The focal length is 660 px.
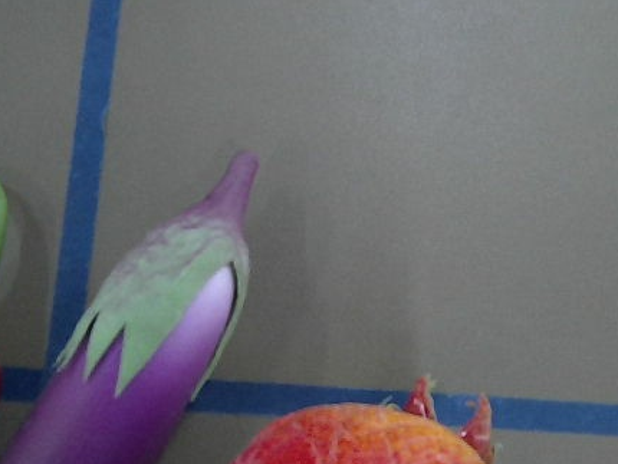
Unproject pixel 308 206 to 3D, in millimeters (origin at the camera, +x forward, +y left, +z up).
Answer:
(218, 0, 9)

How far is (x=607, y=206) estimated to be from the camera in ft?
0.752

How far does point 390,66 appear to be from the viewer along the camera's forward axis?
22.9 cm

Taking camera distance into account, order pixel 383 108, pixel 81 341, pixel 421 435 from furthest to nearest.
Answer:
pixel 383 108
pixel 81 341
pixel 421 435

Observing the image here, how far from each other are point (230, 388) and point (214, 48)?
113 mm

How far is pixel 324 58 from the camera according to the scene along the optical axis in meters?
0.227

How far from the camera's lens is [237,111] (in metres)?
0.221

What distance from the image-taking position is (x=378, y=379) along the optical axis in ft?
0.693

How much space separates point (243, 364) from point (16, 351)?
0.068 m

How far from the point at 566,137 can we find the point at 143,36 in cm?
15.0

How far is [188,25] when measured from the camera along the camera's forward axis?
224 millimetres

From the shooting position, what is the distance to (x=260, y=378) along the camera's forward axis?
0.208 metres

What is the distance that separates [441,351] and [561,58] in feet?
0.374

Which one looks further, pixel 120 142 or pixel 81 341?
pixel 120 142

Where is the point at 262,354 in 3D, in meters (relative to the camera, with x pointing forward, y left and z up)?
(0.209, 0.015, -0.038)

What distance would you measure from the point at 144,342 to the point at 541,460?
5.14 inches

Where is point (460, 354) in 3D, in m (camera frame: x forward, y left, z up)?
(0.215, -0.049, -0.039)

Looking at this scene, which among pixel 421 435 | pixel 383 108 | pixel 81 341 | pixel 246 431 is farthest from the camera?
pixel 383 108

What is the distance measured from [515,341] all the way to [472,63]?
0.097m

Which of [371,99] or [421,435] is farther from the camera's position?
[371,99]

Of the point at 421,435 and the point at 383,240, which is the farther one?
the point at 383,240

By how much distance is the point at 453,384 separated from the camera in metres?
0.213

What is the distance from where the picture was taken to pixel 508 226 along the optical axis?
224mm
